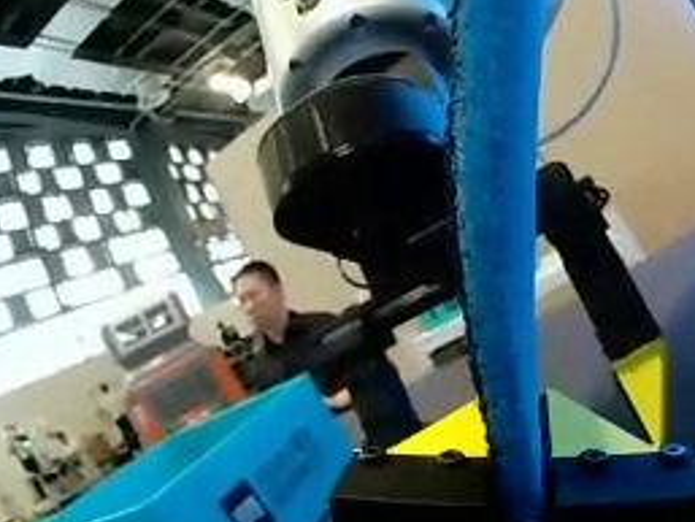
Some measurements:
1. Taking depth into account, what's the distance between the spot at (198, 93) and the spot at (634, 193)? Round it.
6.5 m
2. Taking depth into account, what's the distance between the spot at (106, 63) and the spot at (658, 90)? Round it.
6.5 m
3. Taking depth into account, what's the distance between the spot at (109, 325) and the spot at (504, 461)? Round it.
4.0 m
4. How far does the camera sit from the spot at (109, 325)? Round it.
3.7 m
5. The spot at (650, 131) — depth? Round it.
1.8 m
